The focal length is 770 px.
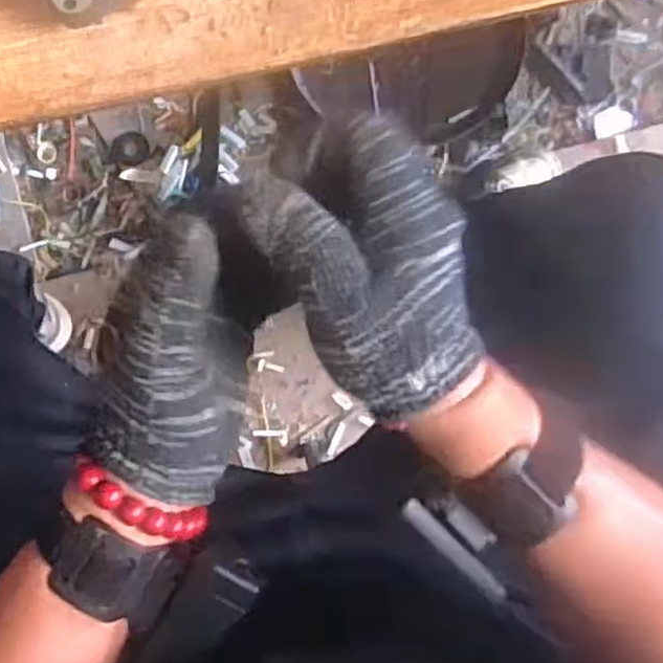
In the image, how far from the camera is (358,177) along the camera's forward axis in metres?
0.323

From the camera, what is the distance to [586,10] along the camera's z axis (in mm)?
1162

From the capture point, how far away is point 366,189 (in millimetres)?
321

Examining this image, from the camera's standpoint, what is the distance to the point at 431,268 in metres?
0.322

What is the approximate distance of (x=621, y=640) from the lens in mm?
380

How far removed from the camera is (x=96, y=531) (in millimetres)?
335

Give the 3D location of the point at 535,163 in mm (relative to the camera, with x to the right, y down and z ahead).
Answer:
(252, -227, 1041)

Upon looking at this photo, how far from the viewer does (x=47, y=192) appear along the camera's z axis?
101.6cm

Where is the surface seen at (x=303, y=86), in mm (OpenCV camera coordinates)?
(-46, -348, 1047)

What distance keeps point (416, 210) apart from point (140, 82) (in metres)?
0.141

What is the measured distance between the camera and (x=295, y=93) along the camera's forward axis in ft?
3.450

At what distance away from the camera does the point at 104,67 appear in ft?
1.108

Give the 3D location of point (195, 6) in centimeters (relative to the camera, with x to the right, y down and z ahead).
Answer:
(-6.6, -15.6, 34.3)
